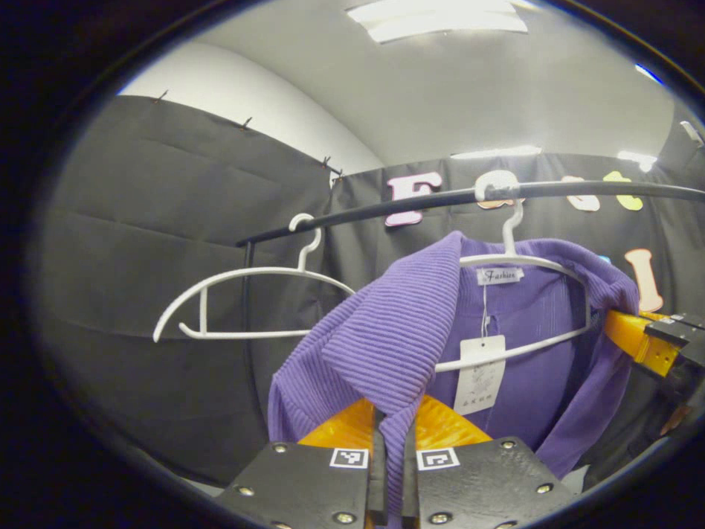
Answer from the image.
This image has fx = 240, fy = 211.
Input: Where along the depth axis is the point at (460, 181), counting from the camera in inches?
Output: 38.3 inches.
Input: The point at (476, 303): less than 19 inches from camera?
Output: Yep.
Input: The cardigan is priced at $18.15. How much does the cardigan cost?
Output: $18.15
Input: Compute the depth of the dark rail located at (582, 190) in camera coordinates. (in inches)
Output: 5.8 inches.
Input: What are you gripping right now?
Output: Part of a purple ribbed garment.
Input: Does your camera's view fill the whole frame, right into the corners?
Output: No, the corners are black.
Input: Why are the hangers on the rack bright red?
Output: They aren't red; they're white.
